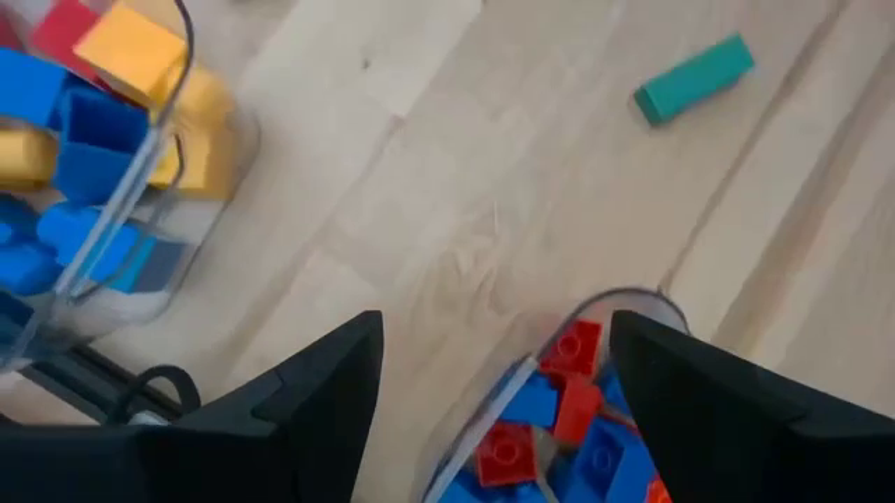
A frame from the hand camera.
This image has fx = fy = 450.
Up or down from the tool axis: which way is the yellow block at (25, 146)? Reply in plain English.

For pointing at the yellow block at (25, 146), the required vertical shift in the tool frame is up.

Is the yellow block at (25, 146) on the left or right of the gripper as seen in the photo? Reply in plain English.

With the gripper as reference, the yellow block at (25, 146) sits to the left.

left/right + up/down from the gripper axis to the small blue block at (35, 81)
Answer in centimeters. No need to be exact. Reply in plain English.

To center the small blue block at (35, 81) on the tool axis, the gripper moves 22 centimeters to the left and 6 centimeters up.

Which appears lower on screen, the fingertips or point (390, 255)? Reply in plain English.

The fingertips are lower in the shot.

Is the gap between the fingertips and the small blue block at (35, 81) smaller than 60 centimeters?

yep

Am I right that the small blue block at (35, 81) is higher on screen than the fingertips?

Yep.

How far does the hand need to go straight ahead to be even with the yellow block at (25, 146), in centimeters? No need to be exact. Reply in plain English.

Along the gripper's pointing direction, the yellow block at (25, 146) lies ahead of the fingertips by 14 centimeters.

